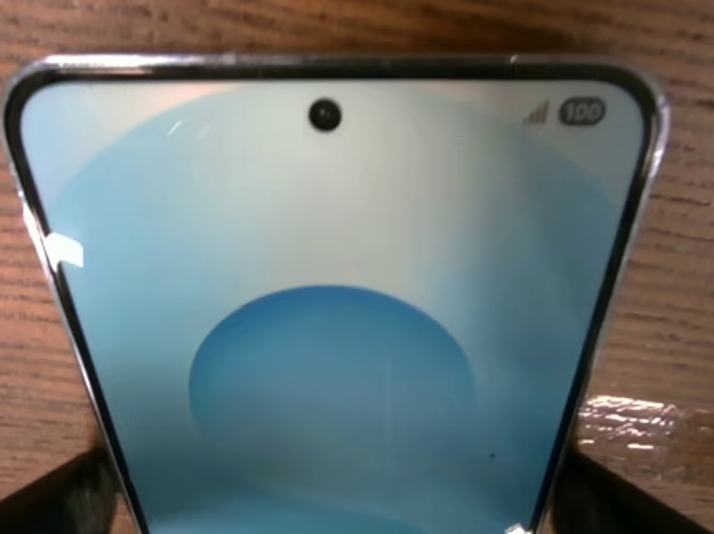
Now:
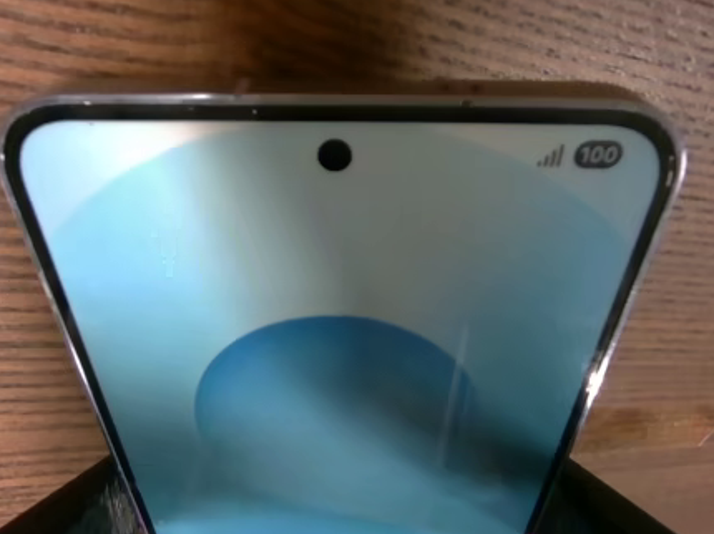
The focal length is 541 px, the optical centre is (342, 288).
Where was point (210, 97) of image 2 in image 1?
moved
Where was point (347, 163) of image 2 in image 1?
moved
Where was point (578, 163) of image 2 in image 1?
moved
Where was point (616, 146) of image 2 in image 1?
moved
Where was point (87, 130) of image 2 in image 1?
moved
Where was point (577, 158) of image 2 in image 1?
moved
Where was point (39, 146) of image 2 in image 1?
moved
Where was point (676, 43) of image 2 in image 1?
out of view
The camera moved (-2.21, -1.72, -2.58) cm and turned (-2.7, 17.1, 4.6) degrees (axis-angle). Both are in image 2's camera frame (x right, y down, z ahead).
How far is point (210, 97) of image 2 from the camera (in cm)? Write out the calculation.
Match in image 1: it moved, so can't triangulate
Estimated depth ≈ 5.5 cm
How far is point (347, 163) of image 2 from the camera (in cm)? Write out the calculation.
Match in image 1: it moved, so can't triangulate
Estimated depth ≈ 5.6 cm
